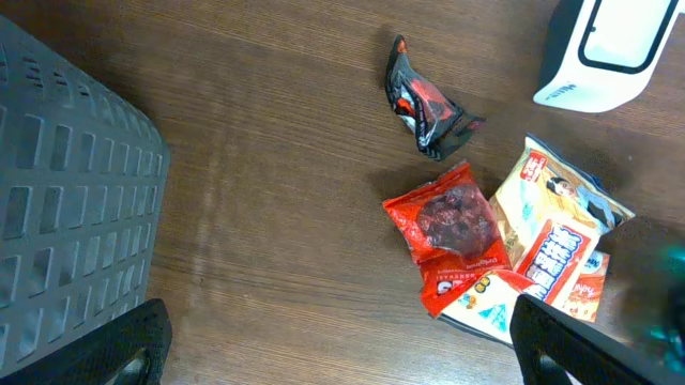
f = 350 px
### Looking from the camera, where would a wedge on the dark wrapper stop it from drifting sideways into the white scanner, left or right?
right

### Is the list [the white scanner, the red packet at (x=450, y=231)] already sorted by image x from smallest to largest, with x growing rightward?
no

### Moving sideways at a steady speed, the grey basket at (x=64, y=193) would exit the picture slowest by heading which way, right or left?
right

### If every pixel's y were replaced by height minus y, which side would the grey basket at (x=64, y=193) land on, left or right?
left

